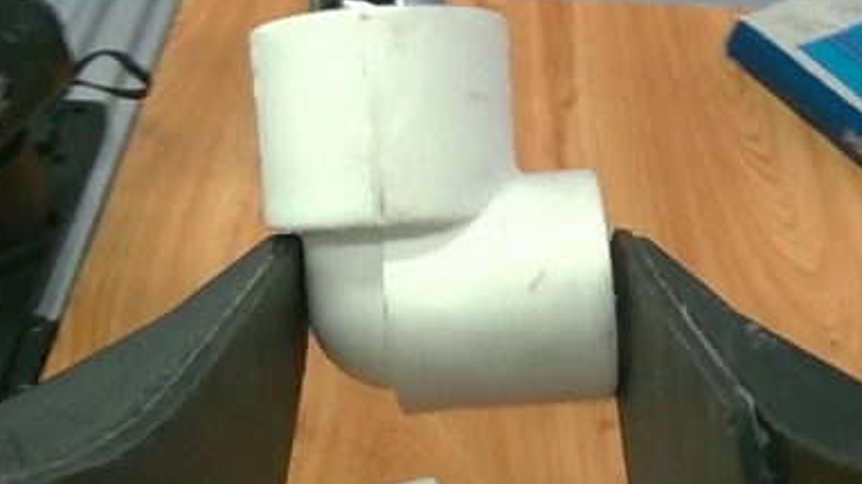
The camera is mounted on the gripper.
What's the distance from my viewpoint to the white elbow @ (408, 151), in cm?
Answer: About 12.5 cm from the camera.
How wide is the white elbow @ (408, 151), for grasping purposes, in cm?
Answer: My estimate is 4.6 cm.
